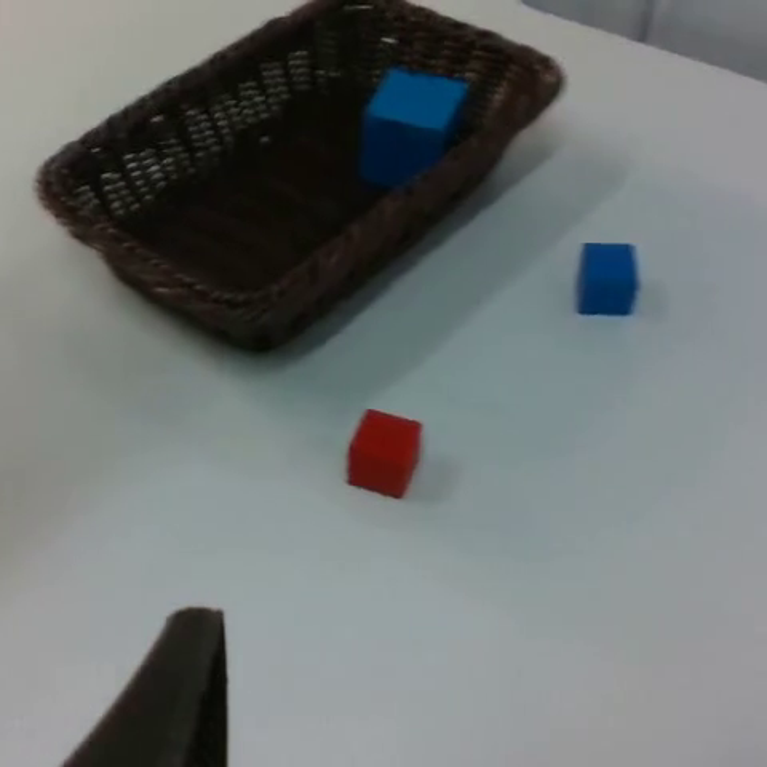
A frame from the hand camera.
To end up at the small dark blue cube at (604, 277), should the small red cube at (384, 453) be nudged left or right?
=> right
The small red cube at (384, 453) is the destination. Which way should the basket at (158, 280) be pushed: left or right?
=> right
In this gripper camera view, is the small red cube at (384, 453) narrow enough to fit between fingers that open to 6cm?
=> Yes
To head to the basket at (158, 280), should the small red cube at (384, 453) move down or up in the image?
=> up
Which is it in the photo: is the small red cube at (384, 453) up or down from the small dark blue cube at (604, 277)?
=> down
